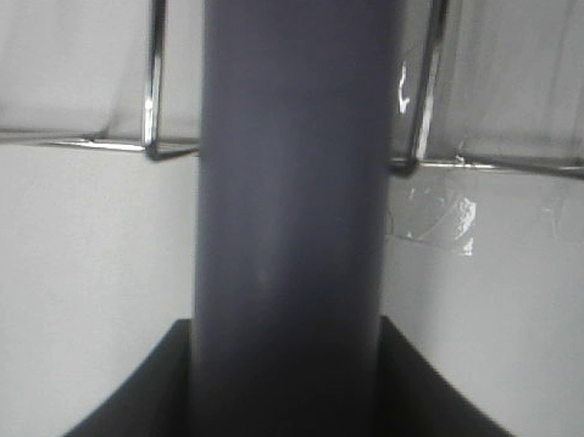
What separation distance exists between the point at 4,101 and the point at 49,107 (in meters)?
0.013

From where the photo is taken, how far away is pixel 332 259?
0.298 feet

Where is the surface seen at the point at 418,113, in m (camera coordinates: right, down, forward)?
(0.038, -0.031, 0.183)

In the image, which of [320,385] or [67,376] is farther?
[67,376]

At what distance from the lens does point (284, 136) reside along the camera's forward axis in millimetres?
87

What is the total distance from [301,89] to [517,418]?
16.1 cm

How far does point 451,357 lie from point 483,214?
0.048 meters

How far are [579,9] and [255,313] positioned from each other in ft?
0.470

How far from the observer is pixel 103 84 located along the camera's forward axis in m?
0.181

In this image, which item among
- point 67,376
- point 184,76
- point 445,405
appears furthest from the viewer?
point 67,376

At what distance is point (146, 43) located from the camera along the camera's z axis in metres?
0.179

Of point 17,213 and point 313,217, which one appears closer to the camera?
point 313,217

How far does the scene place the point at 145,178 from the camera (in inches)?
7.36

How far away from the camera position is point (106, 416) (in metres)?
0.082

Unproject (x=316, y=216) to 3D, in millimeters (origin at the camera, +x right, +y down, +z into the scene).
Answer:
(4, 0, 89)

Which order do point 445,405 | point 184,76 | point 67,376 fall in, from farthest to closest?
point 67,376
point 184,76
point 445,405

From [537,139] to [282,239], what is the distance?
12.4 cm

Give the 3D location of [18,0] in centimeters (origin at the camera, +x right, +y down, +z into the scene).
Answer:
(-7.9, -6.3, 17.6)

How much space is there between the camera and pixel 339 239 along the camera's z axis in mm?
91

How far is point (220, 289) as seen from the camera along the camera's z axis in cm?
9.2

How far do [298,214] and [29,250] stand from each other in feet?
0.436

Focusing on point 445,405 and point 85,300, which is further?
point 85,300

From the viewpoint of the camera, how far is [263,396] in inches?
3.60
